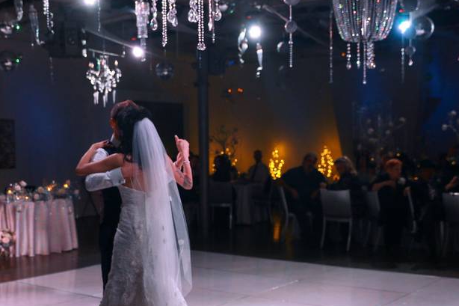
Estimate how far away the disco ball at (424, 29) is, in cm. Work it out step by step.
Endpoints: (424, 16), (424, 39)
Real size ~ 28.2 cm
Size in pixels = 39 - 16 = 23 px
Focal length ~ 610 px
Distance from the camera = focal length * real size / size in pixels = 610 * 28.2 / 23 = 747.9 cm
